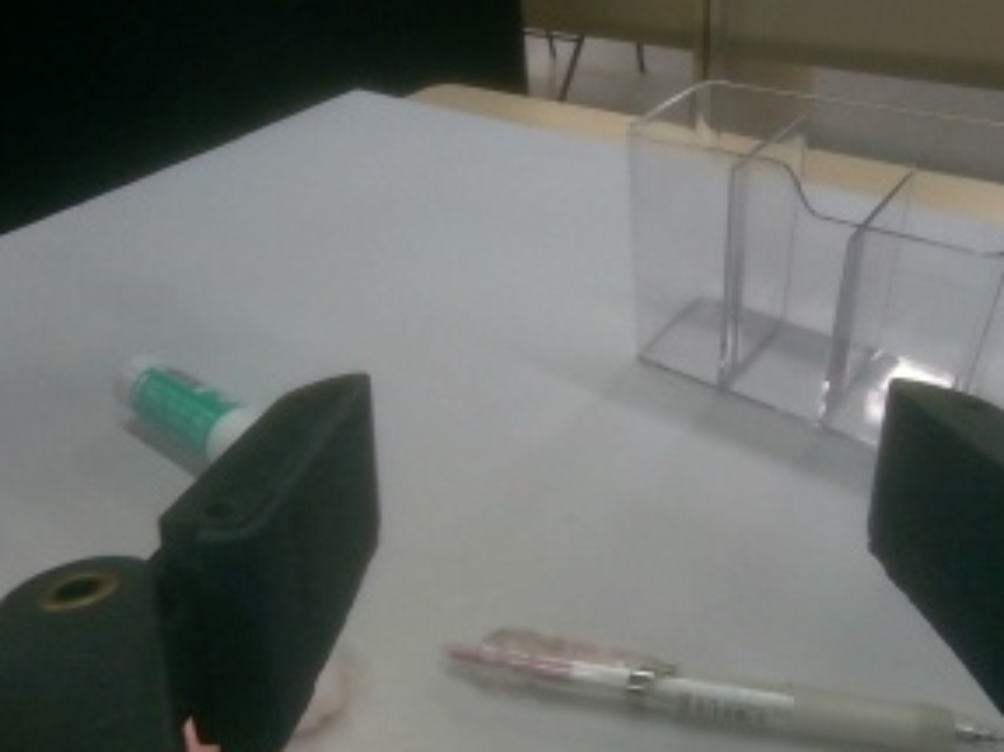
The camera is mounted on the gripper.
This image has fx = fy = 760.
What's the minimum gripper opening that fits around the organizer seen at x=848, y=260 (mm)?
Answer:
Something like 124 mm.
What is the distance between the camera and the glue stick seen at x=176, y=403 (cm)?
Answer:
Roughly 29.5 cm from the viewpoint.
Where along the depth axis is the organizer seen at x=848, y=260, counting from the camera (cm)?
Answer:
23.5 cm.
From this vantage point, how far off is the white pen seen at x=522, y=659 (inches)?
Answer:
Somewhere near 8.6 in.
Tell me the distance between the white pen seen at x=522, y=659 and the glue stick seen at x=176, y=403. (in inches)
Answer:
Estimated: 6.8 in.
